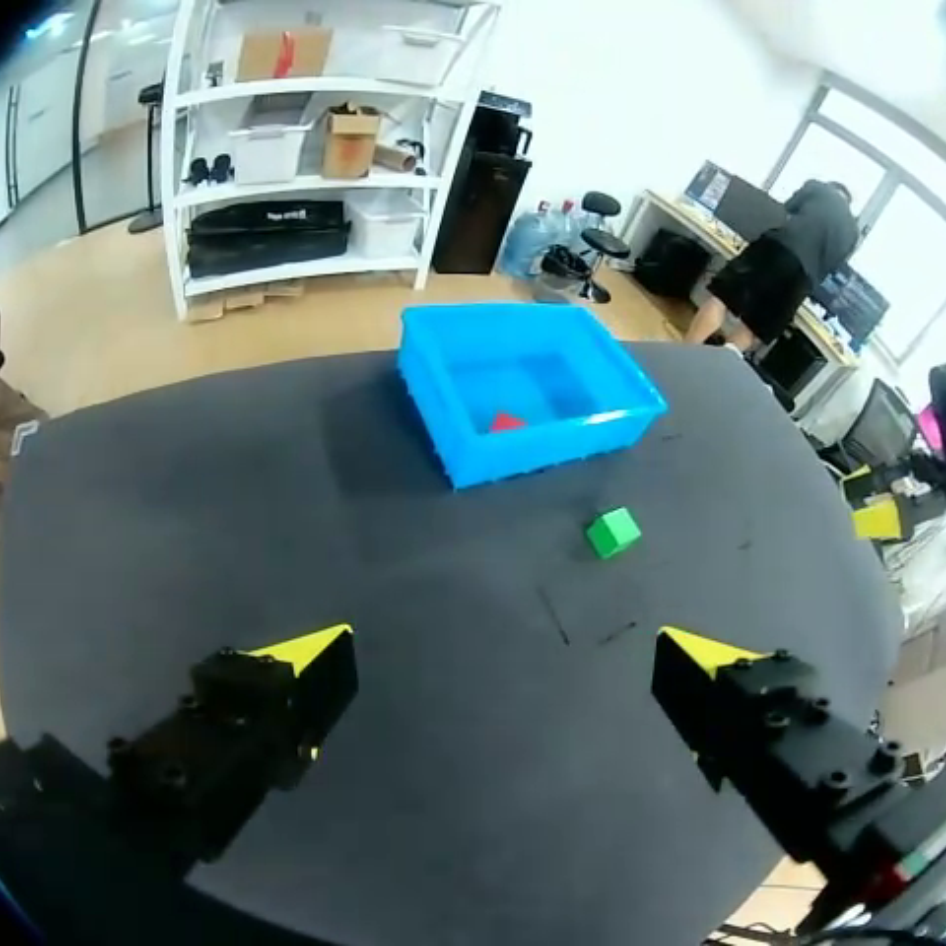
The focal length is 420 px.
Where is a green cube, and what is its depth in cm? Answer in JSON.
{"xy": [613, 531], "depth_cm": 33.4}
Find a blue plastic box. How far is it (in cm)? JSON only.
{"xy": [535, 363], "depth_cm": 46.9}
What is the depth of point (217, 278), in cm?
122.0
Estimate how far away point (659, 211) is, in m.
2.23
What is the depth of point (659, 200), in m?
2.04
